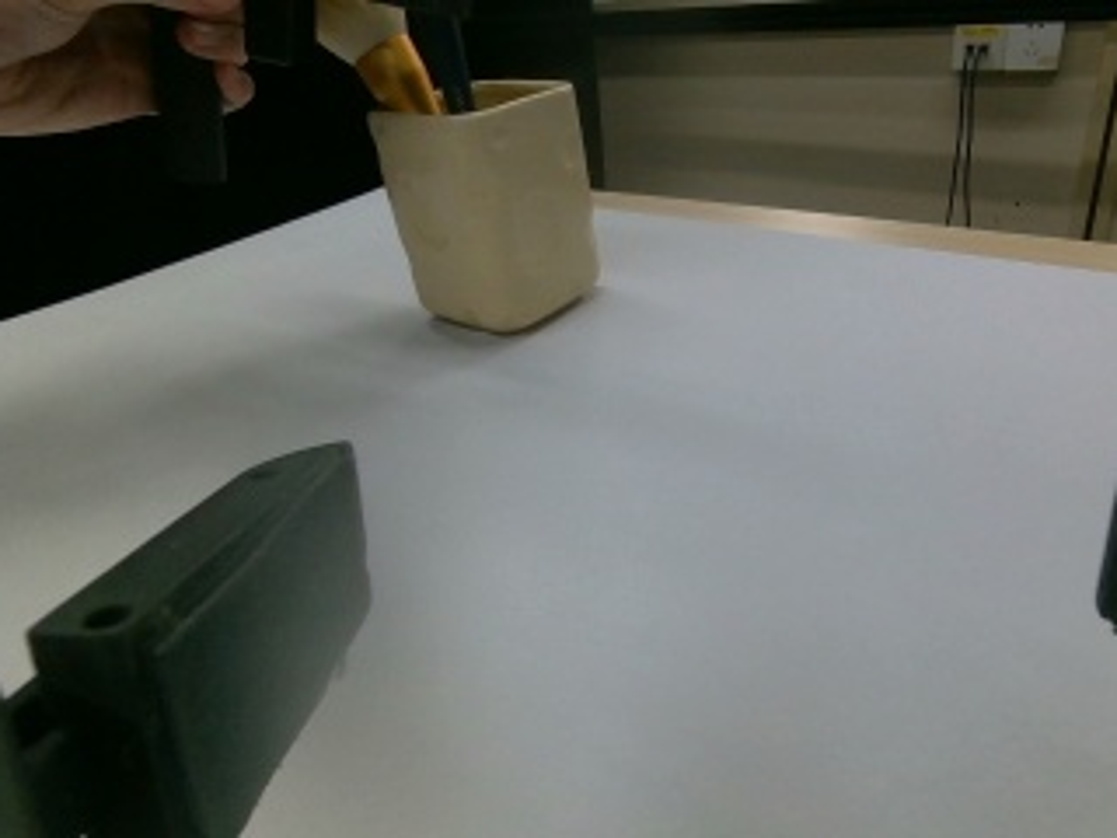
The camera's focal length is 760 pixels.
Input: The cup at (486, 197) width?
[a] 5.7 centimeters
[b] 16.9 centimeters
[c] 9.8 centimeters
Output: c
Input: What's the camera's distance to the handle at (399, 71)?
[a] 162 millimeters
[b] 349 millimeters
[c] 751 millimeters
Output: b
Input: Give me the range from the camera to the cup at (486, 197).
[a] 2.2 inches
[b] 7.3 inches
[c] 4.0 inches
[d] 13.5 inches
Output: d
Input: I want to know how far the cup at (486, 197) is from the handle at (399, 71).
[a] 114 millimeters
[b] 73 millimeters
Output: b
